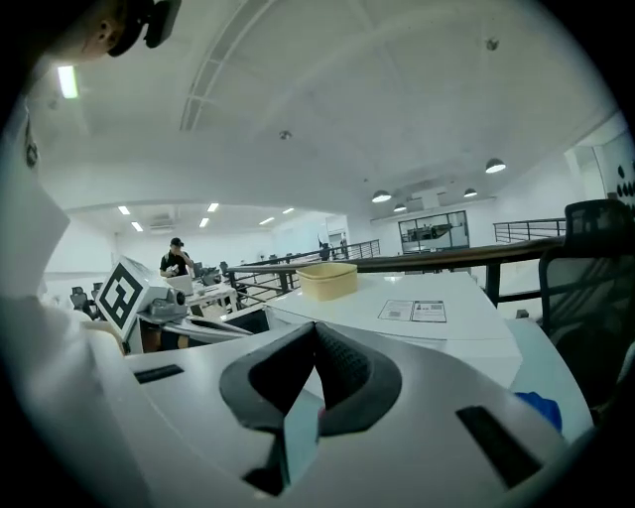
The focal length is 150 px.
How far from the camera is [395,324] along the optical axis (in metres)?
0.17

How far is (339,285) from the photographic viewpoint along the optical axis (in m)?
0.31

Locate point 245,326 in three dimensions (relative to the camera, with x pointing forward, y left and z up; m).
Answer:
(0.287, 0.157, -0.167)

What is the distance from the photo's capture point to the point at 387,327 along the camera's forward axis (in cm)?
17.3

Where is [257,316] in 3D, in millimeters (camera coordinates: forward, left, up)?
(311, 136, -150)

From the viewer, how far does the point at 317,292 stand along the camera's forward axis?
0.31 metres

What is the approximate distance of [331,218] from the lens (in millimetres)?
5374

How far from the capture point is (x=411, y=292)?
10.14 inches

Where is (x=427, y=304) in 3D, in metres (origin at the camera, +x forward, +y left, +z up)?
(0.200, -0.174, -0.086)

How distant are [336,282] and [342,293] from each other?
2.9cm

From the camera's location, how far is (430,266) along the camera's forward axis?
485mm

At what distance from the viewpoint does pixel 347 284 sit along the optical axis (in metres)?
0.32

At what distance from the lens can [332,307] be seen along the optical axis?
273mm

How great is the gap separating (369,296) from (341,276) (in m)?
0.07

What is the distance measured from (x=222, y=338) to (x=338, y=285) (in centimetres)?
23.2
